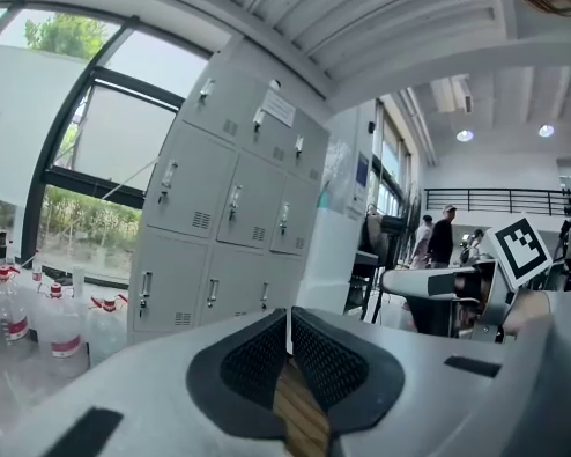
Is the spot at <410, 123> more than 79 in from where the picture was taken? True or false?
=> True
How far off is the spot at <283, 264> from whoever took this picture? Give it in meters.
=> 0.989 m
